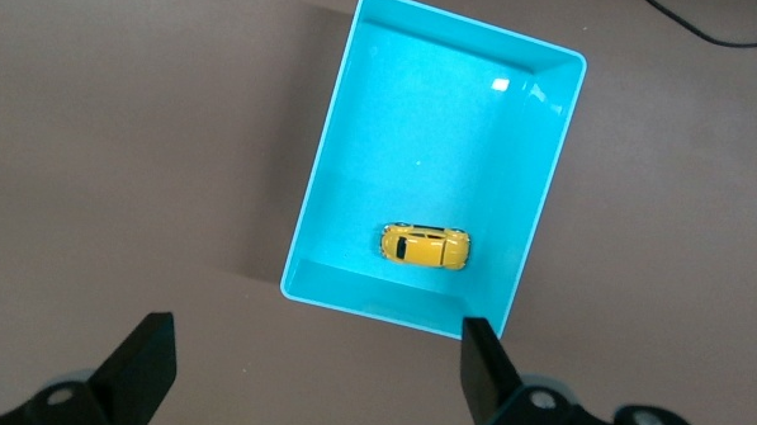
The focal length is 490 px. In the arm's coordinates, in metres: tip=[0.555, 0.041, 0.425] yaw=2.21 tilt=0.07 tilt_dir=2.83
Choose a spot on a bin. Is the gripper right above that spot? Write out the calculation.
Bin: pixel (326, 173)
Spot straight below the gripper: (321, 173)
Error right in the picture ≈ 0.006 m
Error up in the picture ≈ 0.000 m
Picture right, in the arm's axes = (cos(yaw), sin(yaw)) = (cos(2.21), sin(2.21)) = (-0.597, 0.803)
Picture up, in the arm's axes = (-sin(yaw), cos(yaw)) = (-0.803, -0.597)
Move = error right × picture right + error up × picture up = 0.006 × (-0.597, 0.803) + 0.000 × (-0.803, -0.597) = (-0.004, 0.005) m
Target = tip + move = (0.555, 0.041) + (-0.004, 0.005) = (0.551, 0.046) m
Distance to move = √((-0.004)² + 0.005²) = 0.006 m
Lined up (within 0.02 m)? 0.006 < 0.02, so yes
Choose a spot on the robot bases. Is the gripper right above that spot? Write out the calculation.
Robot bases: pixel (53, 416)
Spot straight below the gripper: (321, 173)
Error right in the picture ≈ -0.055 m
Error up in the picture ≈ 0.011 m (measured in the arm's xy plane; from this camera angle, the point appears below the landing spot)
Picture right, in the arm's axes = (cos(yaw), sin(yaw)) = (cos(2.21), sin(2.21)) = (-0.597, 0.803)
Picture up, in the arm's axes = (-sin(yaw), cos(yaw)) = (-0.803, -0.597)
Move = error right × picture right + error up × picture up = -0.055 × (-0.597, 0.803) + 0.011 × (-0.803, -0.597) = (0.024, -0.051) m
Target = tip + move = (0.555, 0.041) + (0.024, -0.051) = (0.579, -0.010) m
Distance to move = √(0.024² + (-0.051)²) = 0.056 m
Lined up (within 0.02 m)? 0.056 ≥ 0.02, so no
